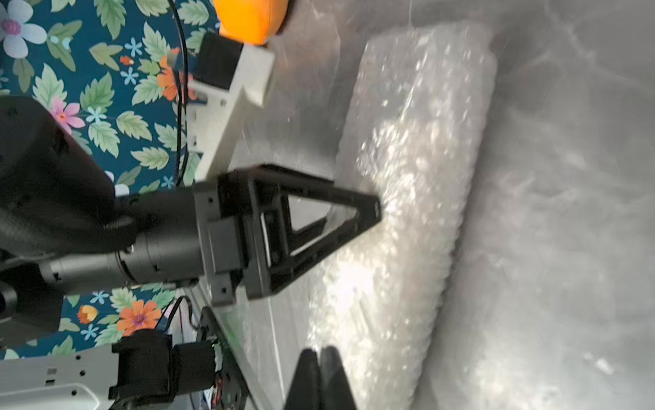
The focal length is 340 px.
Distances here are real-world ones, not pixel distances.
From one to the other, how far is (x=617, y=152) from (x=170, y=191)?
0.808 ft

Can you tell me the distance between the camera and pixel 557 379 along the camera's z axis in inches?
7.21

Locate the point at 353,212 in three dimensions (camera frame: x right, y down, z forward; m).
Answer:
(0.016, 0.003, 0.210)

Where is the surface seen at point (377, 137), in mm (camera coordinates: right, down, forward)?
(30, -39, 204)

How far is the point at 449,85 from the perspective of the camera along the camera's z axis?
17.7 centimetres

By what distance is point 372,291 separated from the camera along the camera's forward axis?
8.20 inches

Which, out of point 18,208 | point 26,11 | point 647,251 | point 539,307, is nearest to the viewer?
point 18,208

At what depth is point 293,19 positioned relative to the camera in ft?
1.45

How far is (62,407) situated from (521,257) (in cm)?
47.7

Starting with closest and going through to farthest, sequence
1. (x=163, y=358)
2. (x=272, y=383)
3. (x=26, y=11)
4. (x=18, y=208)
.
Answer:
(x=18, y=208)
(x=272, y=383)
(x=163, y=358)
(x=26, y=11)

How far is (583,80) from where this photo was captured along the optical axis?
0.18 m

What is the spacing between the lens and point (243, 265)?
7.16 inches

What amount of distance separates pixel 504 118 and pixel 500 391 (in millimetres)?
148

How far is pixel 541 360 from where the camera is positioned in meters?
0.19

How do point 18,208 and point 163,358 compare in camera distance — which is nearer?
point 18,208

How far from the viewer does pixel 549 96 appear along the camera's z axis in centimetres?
19.0

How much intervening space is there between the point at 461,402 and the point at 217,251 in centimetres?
17.3

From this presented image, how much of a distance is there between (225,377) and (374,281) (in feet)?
1.21

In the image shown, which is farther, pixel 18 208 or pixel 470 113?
pixel 470 113

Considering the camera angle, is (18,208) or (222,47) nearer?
(18,208)

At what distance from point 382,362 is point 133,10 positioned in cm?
69.2

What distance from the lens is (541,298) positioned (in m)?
0.19

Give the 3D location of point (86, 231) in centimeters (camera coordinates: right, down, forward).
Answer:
(-12.1, 1.2, 16.3)
